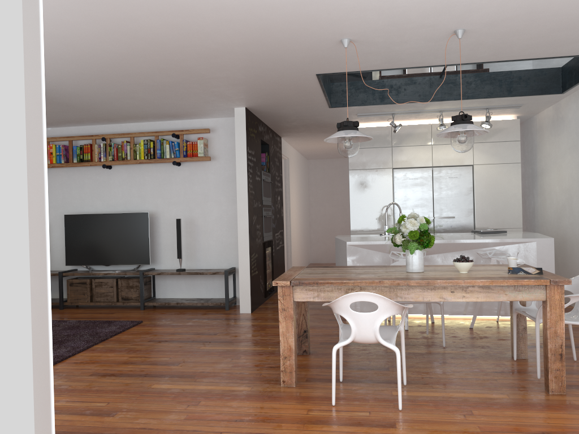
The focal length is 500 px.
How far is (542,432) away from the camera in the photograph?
265cm

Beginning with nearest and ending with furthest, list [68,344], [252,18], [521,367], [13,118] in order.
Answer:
[13,118]
[252,18]
[521,367]
[68,344]

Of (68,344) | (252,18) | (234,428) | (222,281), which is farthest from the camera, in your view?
(222,281)

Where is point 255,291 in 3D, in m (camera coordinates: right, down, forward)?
(-0.43, 0.95, 6.35)

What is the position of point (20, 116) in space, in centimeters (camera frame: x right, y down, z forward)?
(-89, -33, 166)

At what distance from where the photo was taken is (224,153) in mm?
6696

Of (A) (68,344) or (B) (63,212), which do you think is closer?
(A) (68,344)

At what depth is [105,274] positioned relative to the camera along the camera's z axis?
6.61 metres

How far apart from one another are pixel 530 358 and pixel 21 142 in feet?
12.6

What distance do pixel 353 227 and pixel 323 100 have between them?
225 centimetres

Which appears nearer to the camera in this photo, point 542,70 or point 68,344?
point 68,344

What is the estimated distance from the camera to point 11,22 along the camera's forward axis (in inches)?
65.4

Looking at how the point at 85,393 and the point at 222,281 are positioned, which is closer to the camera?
the point at 85,393

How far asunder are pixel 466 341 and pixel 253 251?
9.16 feet

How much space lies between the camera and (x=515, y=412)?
291cm

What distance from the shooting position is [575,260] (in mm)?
5871

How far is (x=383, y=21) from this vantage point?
11.4ft

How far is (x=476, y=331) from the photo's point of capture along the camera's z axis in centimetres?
486

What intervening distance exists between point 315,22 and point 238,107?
2763 millimetres

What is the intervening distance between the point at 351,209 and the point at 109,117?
357 cm

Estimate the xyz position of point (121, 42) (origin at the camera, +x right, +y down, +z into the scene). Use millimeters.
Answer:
(-1258, -1304, 3749)

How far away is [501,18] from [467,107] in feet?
10.1

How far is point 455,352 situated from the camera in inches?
165
